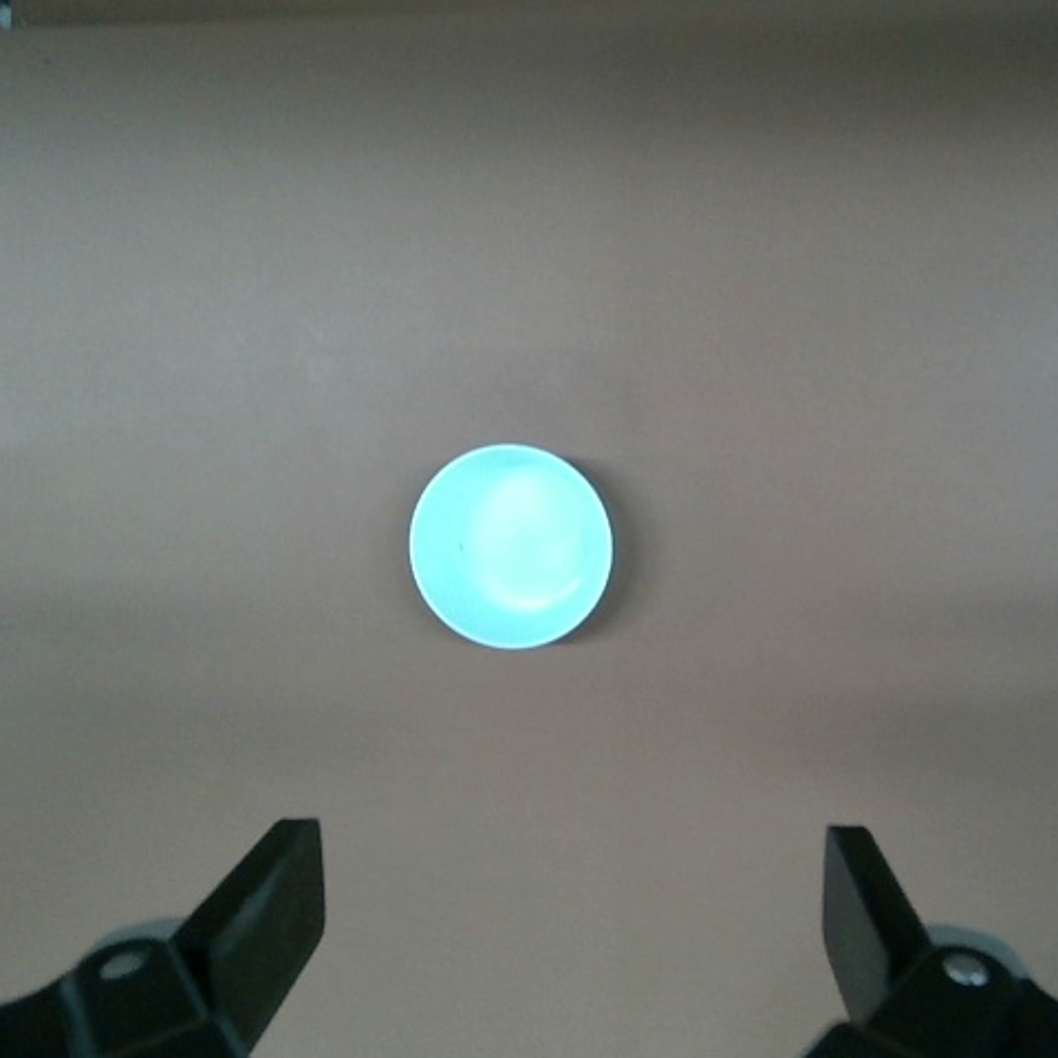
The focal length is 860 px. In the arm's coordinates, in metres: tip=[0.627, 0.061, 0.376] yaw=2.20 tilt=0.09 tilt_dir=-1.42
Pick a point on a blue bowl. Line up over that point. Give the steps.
Blue bowl: pixel (512, 549)
Where the gripper would land: (665, 583)
Gap right in the image ≈ -0.096 m
Gap up in the image ≈ 0.023 m
Image right, in the arm's axes = (cos(yaw), sin(yaw)) = (cos(2.20), sin(2.20)) = (-0.589, 0.808)
Image up, in the arm's axes = (-sin(yaw), cos(yaw)) = (-0.808, -0.589)
Move = gap right · image right + gap up · image up = -0.096 · (-0.589, 0.808) + 0.023 · (-0.808, -0.589) = (0.038, -0.091) m
Target = tip + move = (0.627, 0.061) + (0.038, -0.091) = (0.665, -0.030) m
Distance to move = √(0.038² + (-0.091)²) = 0.099 m
Lined up to begin with (within 0.02 m)? 0.099 ≥ 0.02, so no
